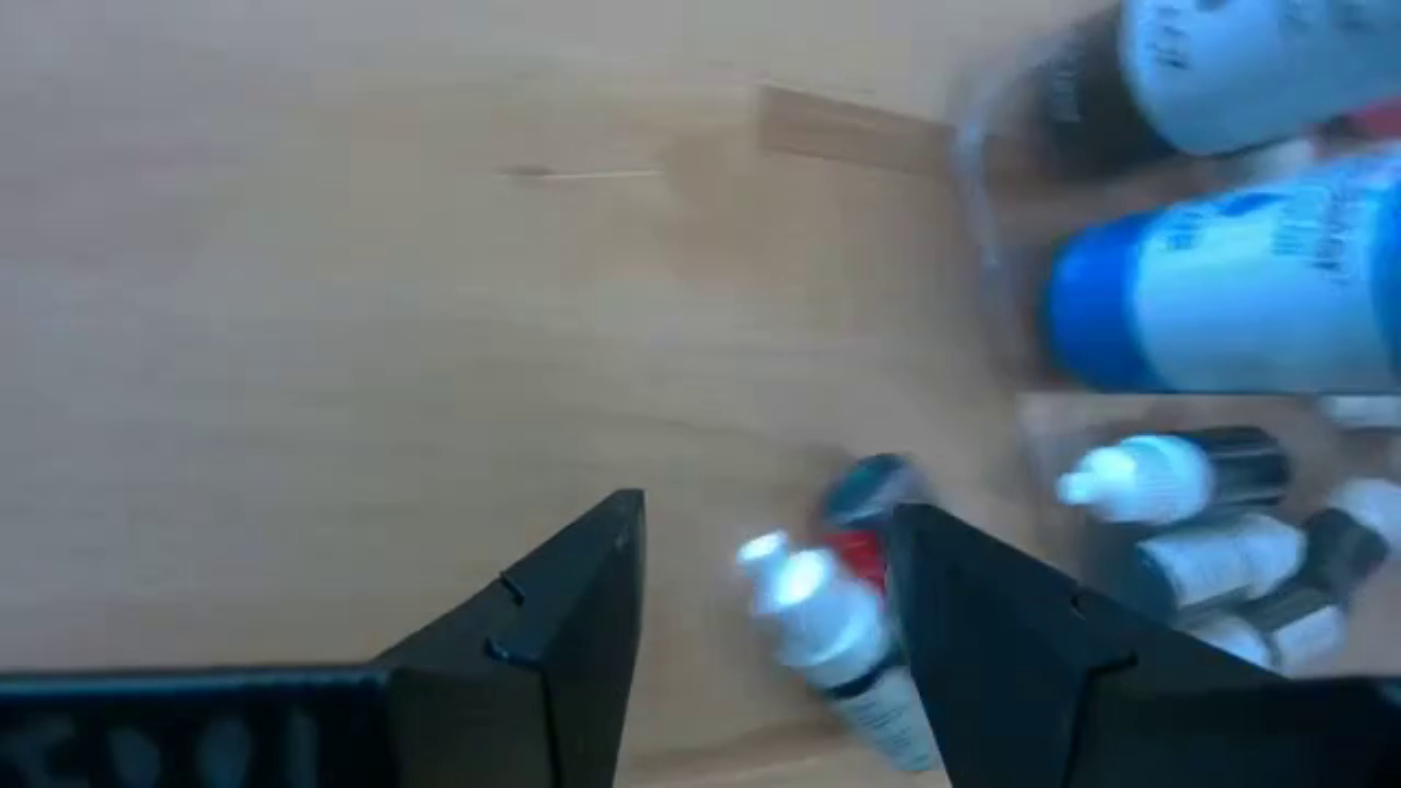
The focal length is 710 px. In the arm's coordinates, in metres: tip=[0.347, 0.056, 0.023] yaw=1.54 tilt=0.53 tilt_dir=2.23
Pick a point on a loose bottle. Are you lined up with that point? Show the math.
Loose bottle: pixel (830, 624)
Going straight down, the gripper lands at: (714, 506)
Gap right in the image ≈ 0.017 m
Gap up in the image ≈ -0.020 m
Image right, in the arm's axes = (cos(yaw), sin(yaw)) = (cos(1.54), sin(1.54)) = (0.031, 1.000)
Image up, in the arm's axes = (-sin(yaw), cos(yaw)) = (-1.000, 0.031)
Move = gap right × image right + gap up × image up = 0.017 × (0.031, 1.000) + (-0.020) × (-1.000, 0.031) = (0.021, 0.016) m
Target = tip + move = (0.347, 0.056) + (0.021, 0.016) = (0.368, 0.072) m
Distance to move = √(0.021² + 0.016²) = 0.026 m
Lined up (within 0.02 m)? 0.026 ≥ 0.02, so no
